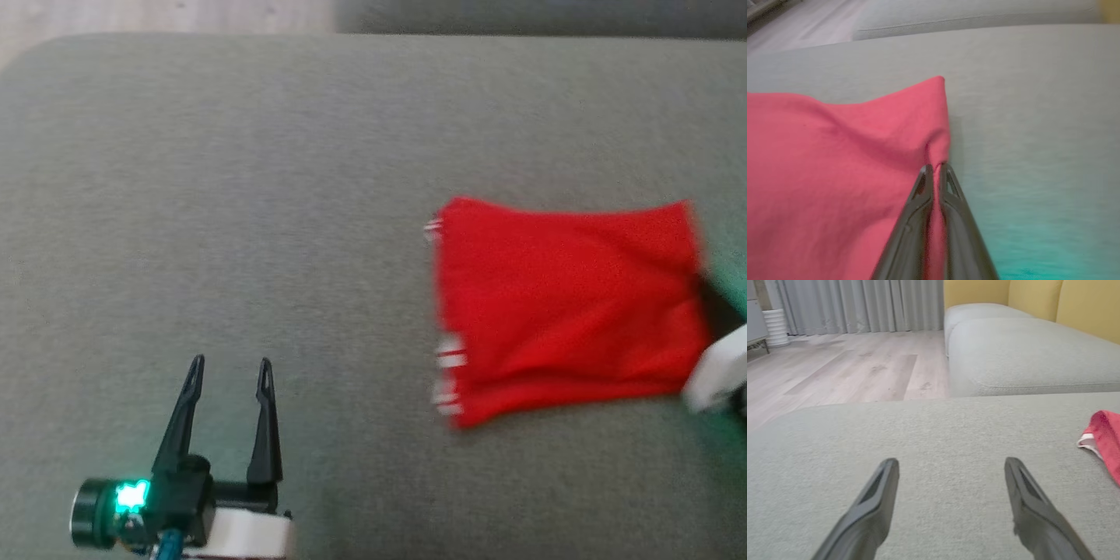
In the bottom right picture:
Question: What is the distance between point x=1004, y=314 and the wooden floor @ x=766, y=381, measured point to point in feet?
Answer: About 5.4 feet apart.

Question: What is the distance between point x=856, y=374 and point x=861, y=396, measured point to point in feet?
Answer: About 1.5 feet apart.

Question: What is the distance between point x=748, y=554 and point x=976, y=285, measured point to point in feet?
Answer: About 9.2 feet apart.

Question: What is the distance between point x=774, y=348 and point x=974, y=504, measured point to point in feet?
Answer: About 10.9 feet apart.

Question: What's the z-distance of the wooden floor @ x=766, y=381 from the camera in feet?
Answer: 6.2 feet or so.

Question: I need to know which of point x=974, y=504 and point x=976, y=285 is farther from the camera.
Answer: Probably point x=976, y=285.

